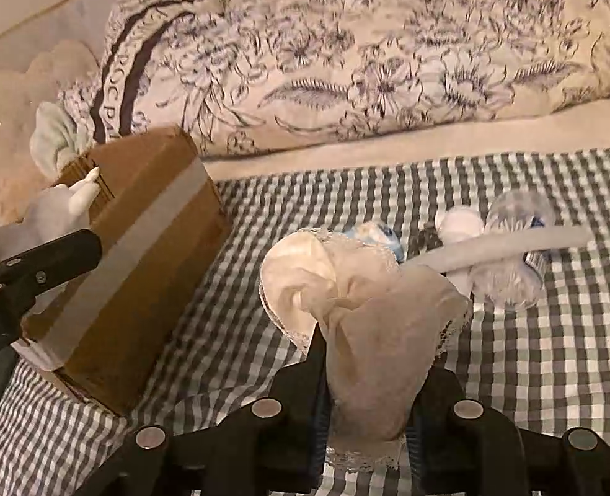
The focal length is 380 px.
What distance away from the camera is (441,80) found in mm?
460

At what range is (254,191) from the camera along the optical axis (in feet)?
1.74

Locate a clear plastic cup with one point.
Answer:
(516, 218)

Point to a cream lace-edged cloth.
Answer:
(373, 323)

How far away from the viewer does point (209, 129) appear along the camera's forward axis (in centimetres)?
57.9

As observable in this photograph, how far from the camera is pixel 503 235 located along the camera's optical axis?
253mm

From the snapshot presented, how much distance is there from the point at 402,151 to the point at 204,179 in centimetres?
26.0

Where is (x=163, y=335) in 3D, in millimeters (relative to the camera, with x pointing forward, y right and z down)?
(367, -147, 88)

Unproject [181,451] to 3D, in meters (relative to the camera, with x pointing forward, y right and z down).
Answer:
(0.073, -0.029, 0.044)

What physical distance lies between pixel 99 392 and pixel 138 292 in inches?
3.98

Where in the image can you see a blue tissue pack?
(376, 234)

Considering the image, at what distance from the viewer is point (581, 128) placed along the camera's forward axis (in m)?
0.40

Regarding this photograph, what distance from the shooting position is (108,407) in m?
0.30

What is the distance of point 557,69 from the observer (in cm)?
41.2

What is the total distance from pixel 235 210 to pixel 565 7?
23.45 inches

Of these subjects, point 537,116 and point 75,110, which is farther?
point 75,110

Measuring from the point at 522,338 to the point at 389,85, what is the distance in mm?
377

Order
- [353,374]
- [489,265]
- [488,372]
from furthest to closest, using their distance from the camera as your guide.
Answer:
[489,265], [488,372], [353,374]

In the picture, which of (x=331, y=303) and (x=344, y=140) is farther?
(x=344, y=140)

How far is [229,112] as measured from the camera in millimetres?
560
